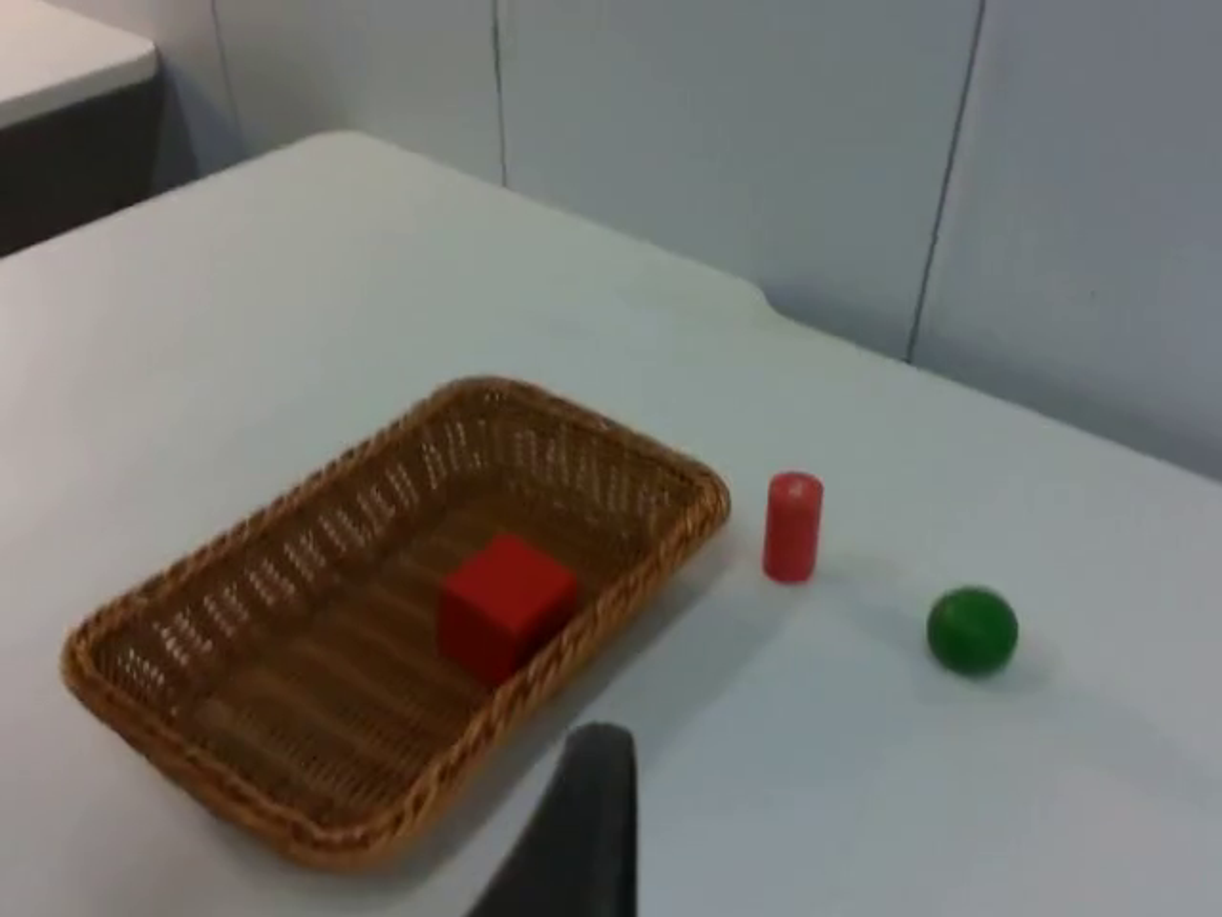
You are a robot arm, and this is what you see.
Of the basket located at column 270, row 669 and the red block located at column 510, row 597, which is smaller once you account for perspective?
red block
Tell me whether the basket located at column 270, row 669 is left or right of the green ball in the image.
left
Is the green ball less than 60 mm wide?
yep
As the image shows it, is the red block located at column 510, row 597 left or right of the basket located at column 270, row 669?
right
